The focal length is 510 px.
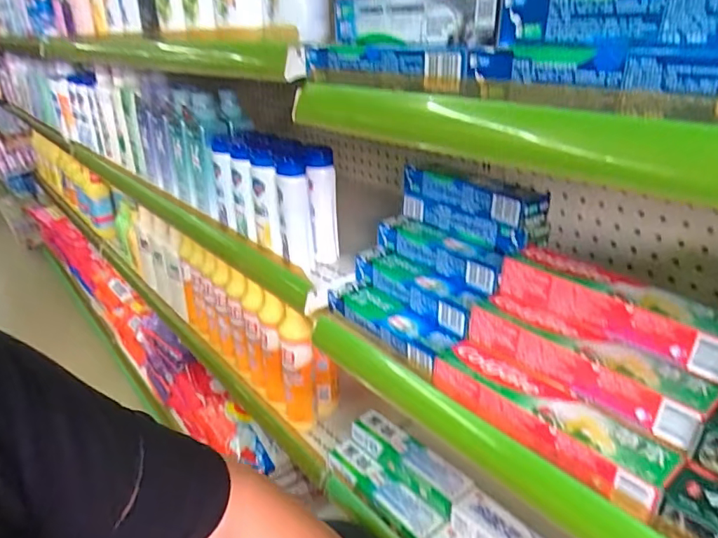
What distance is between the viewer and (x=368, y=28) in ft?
1.708

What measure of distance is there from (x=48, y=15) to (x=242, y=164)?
1033 millimetres

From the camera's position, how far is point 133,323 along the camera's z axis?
1.653 meters

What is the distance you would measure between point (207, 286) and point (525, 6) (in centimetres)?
77.1

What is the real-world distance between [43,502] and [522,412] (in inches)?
14.09

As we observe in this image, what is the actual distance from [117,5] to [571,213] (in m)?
0.843

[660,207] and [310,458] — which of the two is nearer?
[660,207]

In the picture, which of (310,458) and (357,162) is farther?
(357,162)

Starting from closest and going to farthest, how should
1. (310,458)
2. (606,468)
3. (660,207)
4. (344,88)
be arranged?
(606,468) < (344,88) < (660,207) < (310,458)

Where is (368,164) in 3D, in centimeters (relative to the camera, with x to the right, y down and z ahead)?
(1.7, -20.5, 99.9)

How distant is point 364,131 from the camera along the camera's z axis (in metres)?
0.456

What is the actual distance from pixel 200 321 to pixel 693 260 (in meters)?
0.876

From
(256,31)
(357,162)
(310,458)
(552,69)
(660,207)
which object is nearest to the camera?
(552,69)

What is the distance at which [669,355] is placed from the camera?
436 mm

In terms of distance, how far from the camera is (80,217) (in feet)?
5.816

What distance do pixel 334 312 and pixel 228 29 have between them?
370mm

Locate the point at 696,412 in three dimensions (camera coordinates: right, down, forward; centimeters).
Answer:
(25.0, 10.7, 39.4)

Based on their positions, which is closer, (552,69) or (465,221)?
(552,69)

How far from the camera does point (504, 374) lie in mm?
485

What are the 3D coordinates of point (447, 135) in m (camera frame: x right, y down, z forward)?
(0.066, -0.100, 0.387)

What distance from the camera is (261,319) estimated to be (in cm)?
83.0

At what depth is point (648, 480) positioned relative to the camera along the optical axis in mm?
377

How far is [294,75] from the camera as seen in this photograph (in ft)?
1.727
